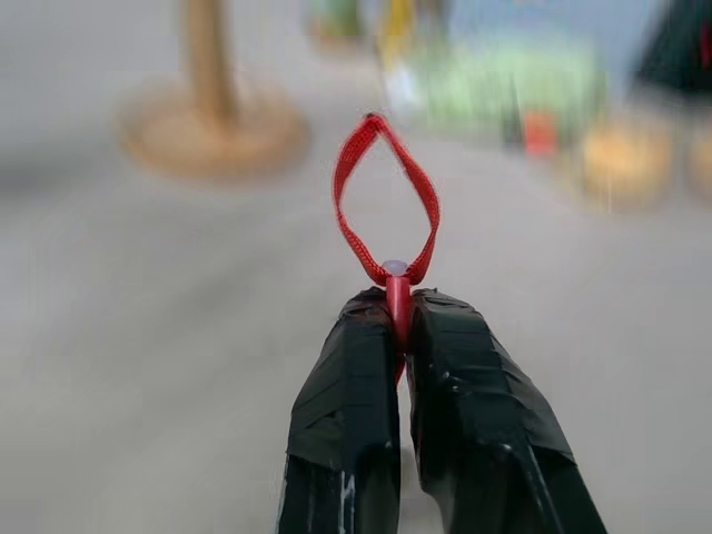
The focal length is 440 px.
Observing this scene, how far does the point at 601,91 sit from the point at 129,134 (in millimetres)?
402

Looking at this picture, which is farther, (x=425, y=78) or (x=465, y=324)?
(x=425, y=78)

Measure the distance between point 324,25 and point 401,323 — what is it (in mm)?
484

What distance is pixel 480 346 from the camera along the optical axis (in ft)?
0.229

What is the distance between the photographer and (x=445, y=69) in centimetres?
42.0

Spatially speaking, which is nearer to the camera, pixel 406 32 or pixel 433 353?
pixel 433 353

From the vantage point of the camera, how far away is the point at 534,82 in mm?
397

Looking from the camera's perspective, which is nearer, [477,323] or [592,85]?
[477,323]

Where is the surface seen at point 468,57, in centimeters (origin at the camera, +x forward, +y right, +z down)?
(42.2, 11.5, -20.4)

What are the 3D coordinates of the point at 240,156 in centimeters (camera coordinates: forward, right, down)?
(30.2, -7.5, -7.6)

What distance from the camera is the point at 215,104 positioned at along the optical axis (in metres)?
0.287

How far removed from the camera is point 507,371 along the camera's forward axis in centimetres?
6.6

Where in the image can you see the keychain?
(385,201)

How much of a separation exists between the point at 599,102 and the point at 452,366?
0.414 metres

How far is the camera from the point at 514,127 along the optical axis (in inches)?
15.01

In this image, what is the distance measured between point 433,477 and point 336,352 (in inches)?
0.97

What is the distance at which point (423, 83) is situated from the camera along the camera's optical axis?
0.415 m

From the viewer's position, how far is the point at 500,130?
0.381 metres
